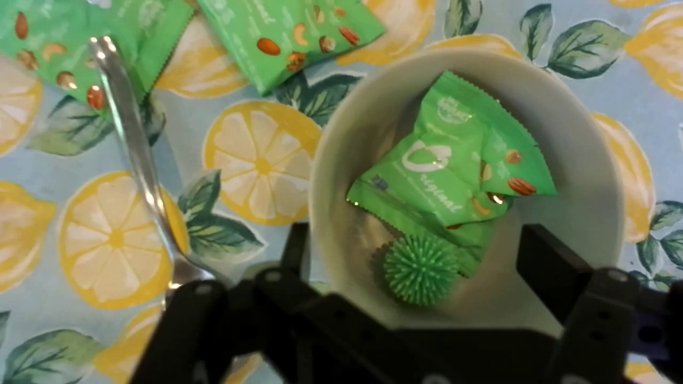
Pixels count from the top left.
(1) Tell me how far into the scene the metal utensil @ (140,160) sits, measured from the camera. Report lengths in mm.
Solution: 224 mm
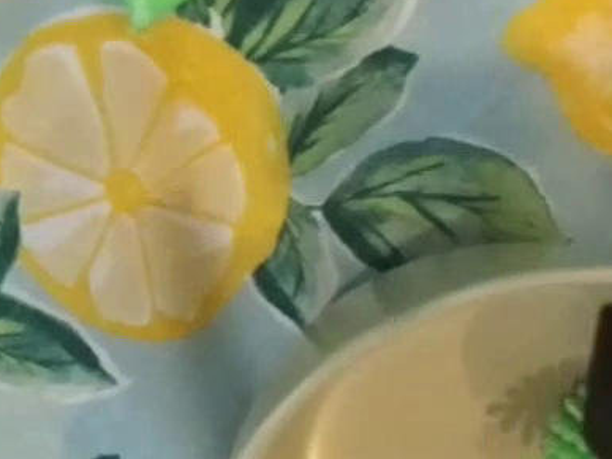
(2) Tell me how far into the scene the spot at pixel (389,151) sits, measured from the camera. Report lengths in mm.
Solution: 282 mm
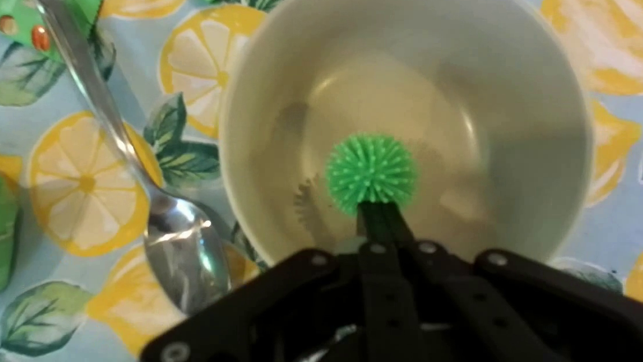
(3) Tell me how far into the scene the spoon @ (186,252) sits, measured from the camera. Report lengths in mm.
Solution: 209 mm
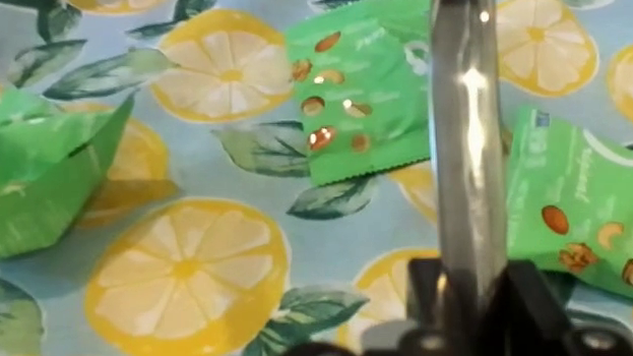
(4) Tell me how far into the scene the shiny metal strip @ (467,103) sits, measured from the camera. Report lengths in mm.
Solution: 161 mm
